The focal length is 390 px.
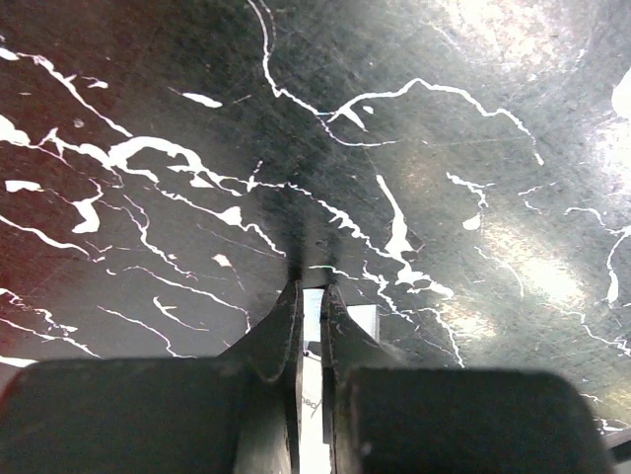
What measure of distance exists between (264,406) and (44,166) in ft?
0.380

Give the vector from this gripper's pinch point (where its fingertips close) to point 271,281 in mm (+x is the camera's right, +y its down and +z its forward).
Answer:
(-16, -3, 1)

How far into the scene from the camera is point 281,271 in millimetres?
147

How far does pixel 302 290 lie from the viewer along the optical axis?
0.423ft

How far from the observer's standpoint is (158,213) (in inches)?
5.12

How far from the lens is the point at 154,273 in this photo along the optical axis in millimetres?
148

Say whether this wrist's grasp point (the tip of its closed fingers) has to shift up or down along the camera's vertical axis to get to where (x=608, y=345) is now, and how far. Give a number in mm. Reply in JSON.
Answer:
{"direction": "down", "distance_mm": 29}

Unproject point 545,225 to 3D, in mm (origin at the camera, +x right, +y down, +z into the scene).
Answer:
(80, -5, 133)

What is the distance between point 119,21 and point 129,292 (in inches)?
3.94

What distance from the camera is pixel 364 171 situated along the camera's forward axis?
0.120 meters

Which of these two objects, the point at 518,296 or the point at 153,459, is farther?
the point at 518,296

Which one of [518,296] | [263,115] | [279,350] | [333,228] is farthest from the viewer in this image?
[518,296]

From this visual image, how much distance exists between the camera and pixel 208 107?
10.7 centimetres

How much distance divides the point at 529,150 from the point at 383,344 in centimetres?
10.2

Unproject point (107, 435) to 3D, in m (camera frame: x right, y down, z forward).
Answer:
(-0.017, 0.015, 0.030)

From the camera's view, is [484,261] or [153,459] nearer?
[153,459]

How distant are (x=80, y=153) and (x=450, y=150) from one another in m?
0.112

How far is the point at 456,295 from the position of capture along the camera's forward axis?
15.6cm

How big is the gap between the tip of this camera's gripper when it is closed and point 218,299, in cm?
3.9

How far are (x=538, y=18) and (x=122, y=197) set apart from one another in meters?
0.130

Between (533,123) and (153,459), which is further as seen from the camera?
(533,123)

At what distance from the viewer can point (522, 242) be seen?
5.44 inches

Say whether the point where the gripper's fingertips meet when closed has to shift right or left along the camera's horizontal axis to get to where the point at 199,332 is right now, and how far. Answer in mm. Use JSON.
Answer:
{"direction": "left", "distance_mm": 50}

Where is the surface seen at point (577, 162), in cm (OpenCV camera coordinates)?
(8.1, -2.4, 11.8)

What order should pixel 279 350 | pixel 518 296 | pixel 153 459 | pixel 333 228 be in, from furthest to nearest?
pixel 518 296 > pixel 333 228 > pixel 279 350 > pixel 153 459

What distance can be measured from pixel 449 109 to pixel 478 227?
1.81 inches

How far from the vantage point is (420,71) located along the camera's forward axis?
10.2 cm
